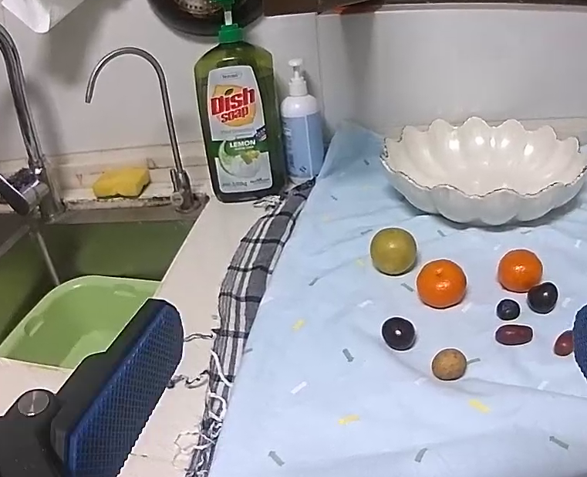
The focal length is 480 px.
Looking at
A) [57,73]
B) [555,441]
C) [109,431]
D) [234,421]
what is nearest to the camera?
[109,431]

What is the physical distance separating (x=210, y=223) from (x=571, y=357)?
0.48 m

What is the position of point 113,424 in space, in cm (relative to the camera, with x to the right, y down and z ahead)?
(-3.7, 3.7, 8.5)

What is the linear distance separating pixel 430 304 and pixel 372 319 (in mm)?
56

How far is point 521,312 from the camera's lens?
15.58 inches

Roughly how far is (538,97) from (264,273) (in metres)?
0.53

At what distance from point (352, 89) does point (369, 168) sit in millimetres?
127

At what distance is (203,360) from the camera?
0.41 metres

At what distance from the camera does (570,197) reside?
1.652ft

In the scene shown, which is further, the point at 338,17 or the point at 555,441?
the point at 338,17

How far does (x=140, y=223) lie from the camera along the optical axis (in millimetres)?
722

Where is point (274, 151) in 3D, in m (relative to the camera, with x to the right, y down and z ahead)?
(-0.028, -0.123, 0.675)

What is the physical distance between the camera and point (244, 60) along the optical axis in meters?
0.60

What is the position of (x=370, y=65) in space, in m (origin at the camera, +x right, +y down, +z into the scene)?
(0.114, -0.263, 0.685)

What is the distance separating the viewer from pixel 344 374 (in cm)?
36.6

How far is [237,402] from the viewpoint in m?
0.36

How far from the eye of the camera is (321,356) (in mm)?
390

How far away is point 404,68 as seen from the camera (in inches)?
26.78

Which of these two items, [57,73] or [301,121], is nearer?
[301,121]

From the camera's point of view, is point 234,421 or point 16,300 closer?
point 234,421

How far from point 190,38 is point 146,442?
0.59 m

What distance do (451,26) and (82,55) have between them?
619mm

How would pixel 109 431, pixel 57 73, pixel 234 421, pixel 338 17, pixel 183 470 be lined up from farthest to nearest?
pixel 57 73 > pixel 338 17 > pixel 234 421 > pixel 183 470 > pixel 109 431
